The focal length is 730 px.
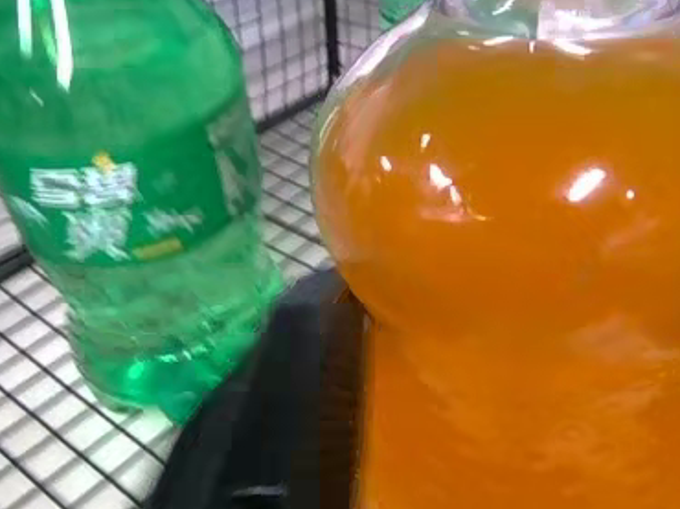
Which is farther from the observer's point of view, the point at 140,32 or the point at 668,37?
the point at 140,32

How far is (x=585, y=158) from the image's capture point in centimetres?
6.7

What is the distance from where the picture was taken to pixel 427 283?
0.075 m

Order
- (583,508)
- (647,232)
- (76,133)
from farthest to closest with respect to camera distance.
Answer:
(76,133), (583,508), (647,232)

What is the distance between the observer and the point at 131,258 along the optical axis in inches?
7.04

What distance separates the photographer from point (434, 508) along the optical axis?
0.318ft

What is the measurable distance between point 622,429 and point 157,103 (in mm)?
125

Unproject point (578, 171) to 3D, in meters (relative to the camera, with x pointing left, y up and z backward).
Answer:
(-0.023, 0.008, -0.067)

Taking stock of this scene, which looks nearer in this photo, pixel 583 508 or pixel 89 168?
pixel 583 508

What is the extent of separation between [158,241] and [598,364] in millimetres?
126

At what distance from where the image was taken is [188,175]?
0.177 meters

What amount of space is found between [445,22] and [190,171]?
11.1 centimetres

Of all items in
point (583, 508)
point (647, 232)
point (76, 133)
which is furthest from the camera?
point (76, 133)

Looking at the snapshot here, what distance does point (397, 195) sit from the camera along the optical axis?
0.074 meters

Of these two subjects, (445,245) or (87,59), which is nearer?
(445,245)

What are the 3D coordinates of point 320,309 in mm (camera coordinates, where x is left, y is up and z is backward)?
(2, -6, -82)

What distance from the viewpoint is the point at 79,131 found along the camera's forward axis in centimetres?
16.0

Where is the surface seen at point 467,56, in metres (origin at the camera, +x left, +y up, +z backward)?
(-0.013, 0.020, -0.073)

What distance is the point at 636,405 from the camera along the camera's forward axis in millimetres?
80

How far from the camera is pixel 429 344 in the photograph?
8.1cm

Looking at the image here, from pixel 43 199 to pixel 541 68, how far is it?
128 millimetres

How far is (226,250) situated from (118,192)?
0.128ft
